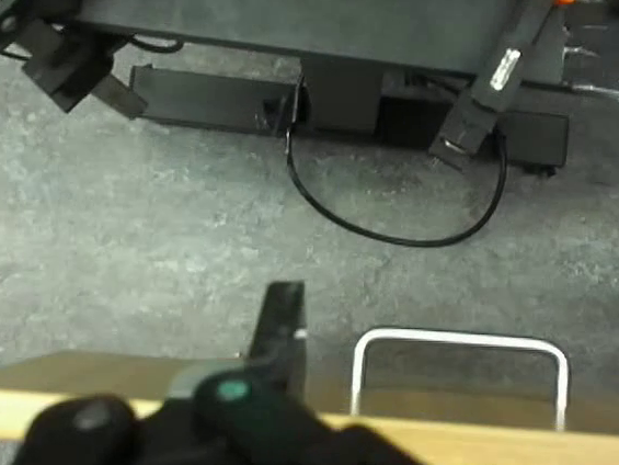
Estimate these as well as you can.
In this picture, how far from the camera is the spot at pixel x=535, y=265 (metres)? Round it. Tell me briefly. Its depth is about 1.2 m.
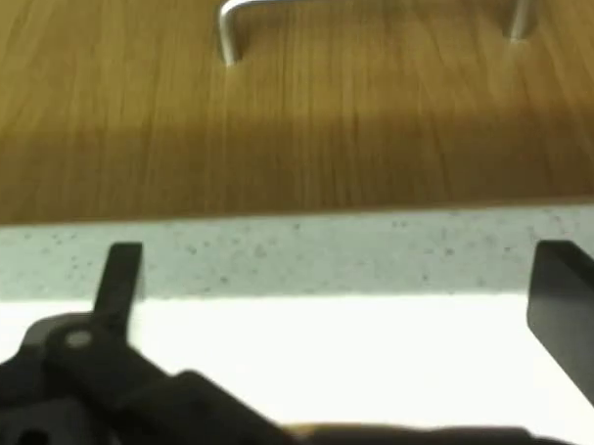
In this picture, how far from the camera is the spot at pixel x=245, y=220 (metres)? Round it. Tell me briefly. Its depth is about 0.2 m.
